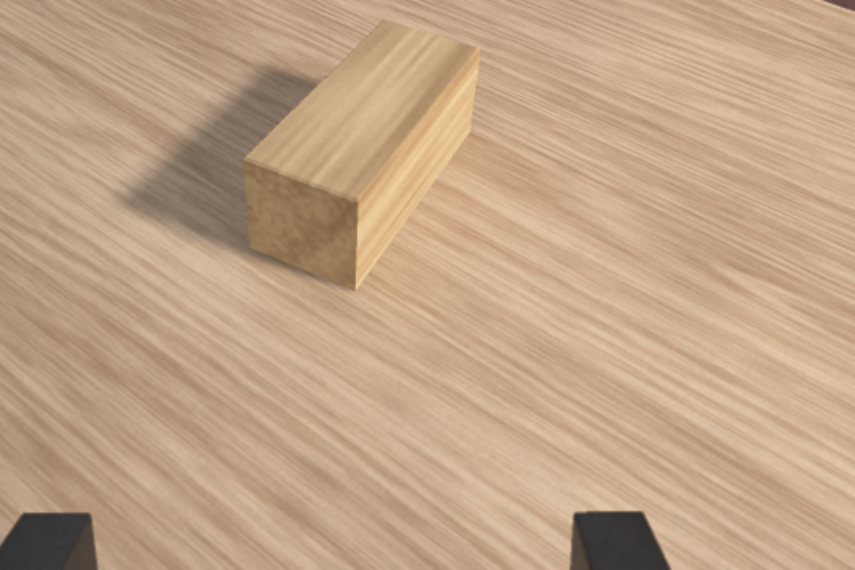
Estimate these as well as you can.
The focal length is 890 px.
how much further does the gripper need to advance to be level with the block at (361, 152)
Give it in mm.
To be level with the block at (361, 152), the gripper must still advance 103 mm.
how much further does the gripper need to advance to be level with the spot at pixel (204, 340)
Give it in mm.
To be level with the spot at pixel (204, 340), the gripper must still advance 87 mm.
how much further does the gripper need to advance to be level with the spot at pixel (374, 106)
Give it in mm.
To be level with the spot at pixel (374, 106), the gripper must still advance 118 mm.
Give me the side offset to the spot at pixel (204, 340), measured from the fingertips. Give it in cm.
To line the gripper up with the spot at pixel (204, 340), it needs to move 3.2 cm to the left.
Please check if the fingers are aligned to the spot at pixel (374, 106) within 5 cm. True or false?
True
